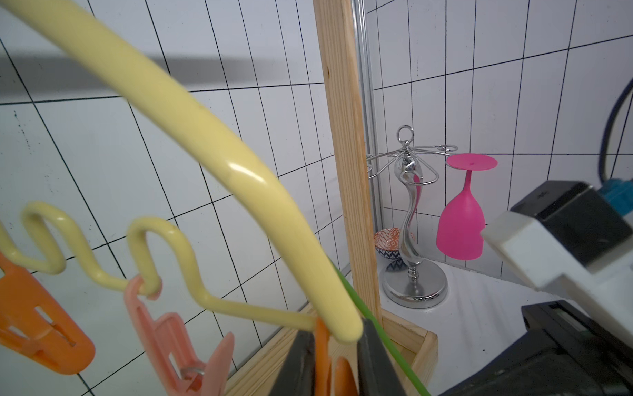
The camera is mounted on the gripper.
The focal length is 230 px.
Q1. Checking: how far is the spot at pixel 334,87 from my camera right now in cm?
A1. Estimated at 29.7 cm.

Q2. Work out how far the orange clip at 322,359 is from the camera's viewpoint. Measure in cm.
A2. The depth is 7.2 cm.

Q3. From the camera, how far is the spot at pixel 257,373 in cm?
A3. The depth is 37.9 cm.

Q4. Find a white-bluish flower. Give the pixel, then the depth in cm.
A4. I'd need a view that shows the white-bluish flower, and this one doesn't.

